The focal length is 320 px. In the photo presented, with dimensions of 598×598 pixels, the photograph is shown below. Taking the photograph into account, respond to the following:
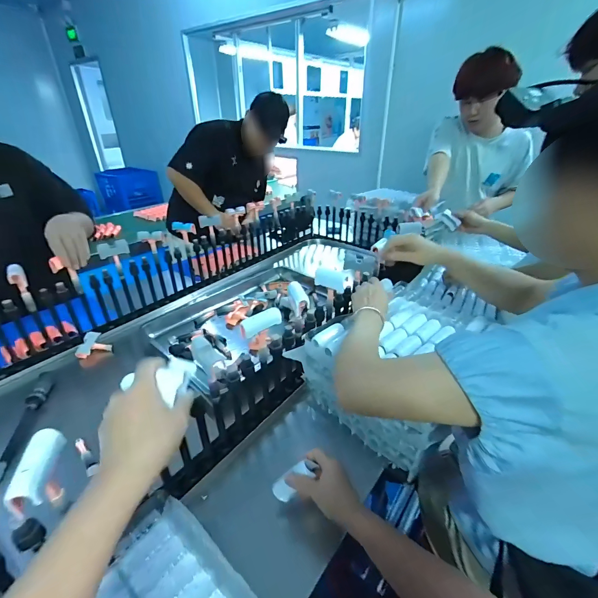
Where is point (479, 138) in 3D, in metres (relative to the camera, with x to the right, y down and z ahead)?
(0.697, -0.621, 1.236)

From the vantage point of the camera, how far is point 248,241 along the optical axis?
1301 millimetres

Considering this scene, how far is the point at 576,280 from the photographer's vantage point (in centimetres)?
41.2

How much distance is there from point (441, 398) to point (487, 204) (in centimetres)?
133.5

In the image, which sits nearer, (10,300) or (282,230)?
(10,300)

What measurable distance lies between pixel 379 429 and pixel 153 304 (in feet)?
2.649

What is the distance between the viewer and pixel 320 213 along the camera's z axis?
5.065ft

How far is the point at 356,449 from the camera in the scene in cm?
64.4

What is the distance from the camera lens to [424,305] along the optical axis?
760 mm

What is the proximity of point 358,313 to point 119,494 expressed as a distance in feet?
1.439

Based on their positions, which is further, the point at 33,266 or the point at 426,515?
the point at 33,266

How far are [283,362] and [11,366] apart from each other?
0.708 meters

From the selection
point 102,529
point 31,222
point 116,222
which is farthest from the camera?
point 116,222

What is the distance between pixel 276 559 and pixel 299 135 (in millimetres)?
2576

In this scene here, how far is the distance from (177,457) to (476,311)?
0.895 metres

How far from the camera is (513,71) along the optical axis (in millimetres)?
1059

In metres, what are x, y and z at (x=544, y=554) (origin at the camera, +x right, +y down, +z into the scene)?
(0.330, 0.343, 0.430)

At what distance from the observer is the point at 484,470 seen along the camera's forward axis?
39.3cm

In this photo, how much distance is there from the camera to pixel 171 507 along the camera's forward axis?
1.560 feet

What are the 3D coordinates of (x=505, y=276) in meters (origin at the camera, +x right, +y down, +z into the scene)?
(0.421, -0.045, 0.652)

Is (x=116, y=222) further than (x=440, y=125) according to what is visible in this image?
Yes

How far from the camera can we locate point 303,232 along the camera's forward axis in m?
1.526

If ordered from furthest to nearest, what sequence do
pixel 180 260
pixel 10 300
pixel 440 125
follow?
1. pixel 440 125
2. pixel 180 260
3. pixel 10 300
